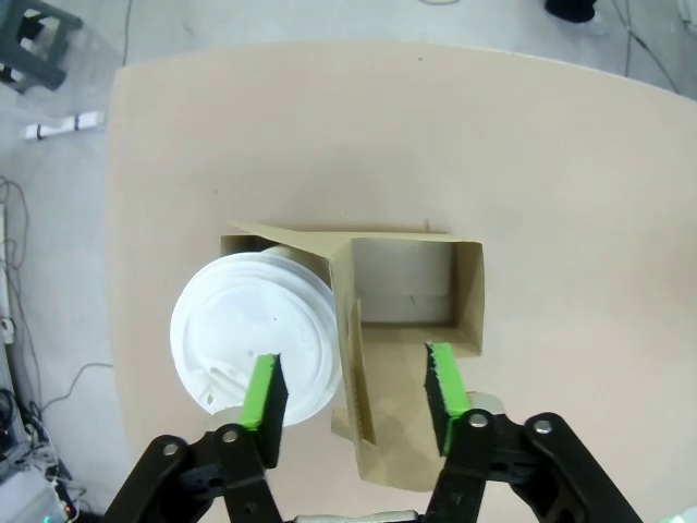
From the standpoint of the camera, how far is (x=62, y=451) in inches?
53.90

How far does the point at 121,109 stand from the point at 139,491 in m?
0.395

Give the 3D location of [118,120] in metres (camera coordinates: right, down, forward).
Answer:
(-0.242, -0.155, 0.347)

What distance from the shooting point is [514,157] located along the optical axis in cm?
33.8

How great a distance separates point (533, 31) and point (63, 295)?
2.020 m

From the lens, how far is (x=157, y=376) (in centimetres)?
36.9

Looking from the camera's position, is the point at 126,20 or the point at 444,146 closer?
the point at 444,146

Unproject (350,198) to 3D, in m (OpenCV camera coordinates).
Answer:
(0.002, -0.061, 0.347)

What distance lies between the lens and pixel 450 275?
350 millimetres

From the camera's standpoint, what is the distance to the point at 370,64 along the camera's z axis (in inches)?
13.12

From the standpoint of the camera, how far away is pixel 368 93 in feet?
1.104

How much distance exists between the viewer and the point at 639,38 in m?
1.076

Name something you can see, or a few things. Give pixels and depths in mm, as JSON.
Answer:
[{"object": "cup lid", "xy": [245, 326], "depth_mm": 222}]

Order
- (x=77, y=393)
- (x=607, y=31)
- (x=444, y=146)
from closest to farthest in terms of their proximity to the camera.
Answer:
1. (x=444, y=146)
2. (x=607, y=31)
3. (x=77, y=393)

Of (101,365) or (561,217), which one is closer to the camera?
(561,217)

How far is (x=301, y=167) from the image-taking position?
346mm

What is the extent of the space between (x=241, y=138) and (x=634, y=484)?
629 millimetres

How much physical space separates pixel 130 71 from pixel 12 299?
5.283 feet
